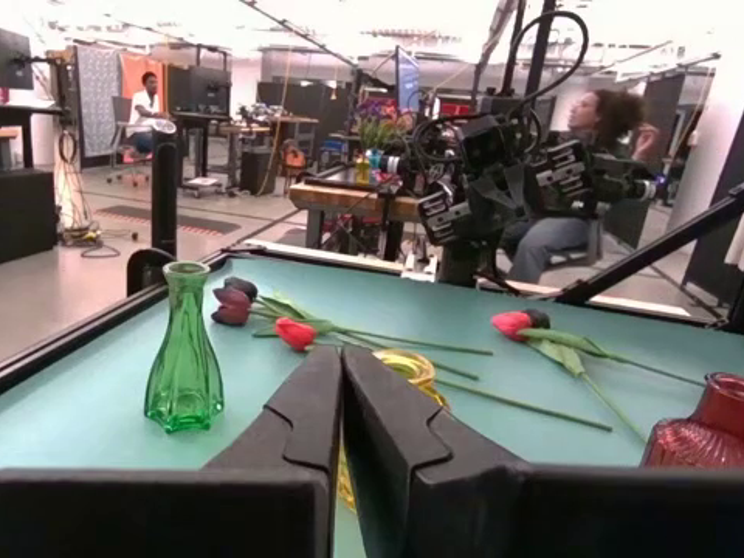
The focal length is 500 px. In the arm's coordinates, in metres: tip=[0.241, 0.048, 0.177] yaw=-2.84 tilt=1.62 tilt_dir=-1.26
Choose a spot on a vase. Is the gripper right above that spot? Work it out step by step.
Vase: at (186, 402)
Spot straight below the gripper: below the image
Offset right in the image ≈ -0.091 m
Offset up in the image ≈ 0.260 m
Image right, in the arm's axes = (cos(yaw), sin(yaw)) = (cos(-2.84), sin(-2.84)) = (-0.955, -0.297)
Image up, in the arm's axes = (-sin(yaw), cos(yaw)) = (0.297, -0.955)
Move = offset right × image right + offset up × image up = -0.091 × (-0.955, -0.297) + 0.260 × (0.297, -0.955) = (0.164, -0.221) m
Goal = tip + move = (0.241, 0.048) + (0.164, -0.221) = (0.405, -0.173) m
Distance to move = √(0.164² + (-0.221)²) = 0.275 m
Lined up (within 0.02 m)? 0.275 ≥ 0.02, so no
